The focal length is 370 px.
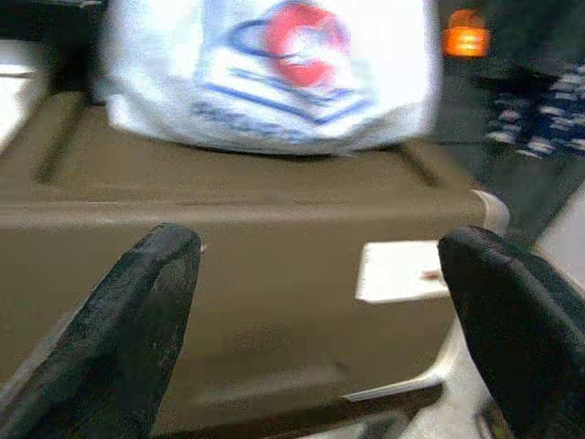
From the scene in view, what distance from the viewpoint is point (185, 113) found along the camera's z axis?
294mm

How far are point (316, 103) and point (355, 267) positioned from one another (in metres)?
0.132

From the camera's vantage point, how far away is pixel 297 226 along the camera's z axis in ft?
0.845

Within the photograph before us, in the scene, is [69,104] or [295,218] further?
[69,104]

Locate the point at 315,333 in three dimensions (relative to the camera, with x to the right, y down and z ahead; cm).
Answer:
(1.9, 9.1, 29.0)

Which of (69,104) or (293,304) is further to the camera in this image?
(69,104)

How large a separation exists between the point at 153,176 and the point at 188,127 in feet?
0.161

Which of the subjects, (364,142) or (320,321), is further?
(364,142)

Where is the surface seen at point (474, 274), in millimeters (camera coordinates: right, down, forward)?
(42, 13, 86)

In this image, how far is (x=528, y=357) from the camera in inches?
2.66

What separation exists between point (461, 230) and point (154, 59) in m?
0.263

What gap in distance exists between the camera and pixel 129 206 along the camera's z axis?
0.231m

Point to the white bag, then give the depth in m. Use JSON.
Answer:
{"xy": [275, 69], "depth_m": 0.282}

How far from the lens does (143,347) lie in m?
0.067

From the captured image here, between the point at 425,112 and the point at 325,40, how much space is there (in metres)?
0.145

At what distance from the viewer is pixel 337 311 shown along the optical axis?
28.7 centimetres

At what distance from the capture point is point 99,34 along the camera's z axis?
0.300m

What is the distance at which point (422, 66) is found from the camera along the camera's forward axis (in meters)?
0.359
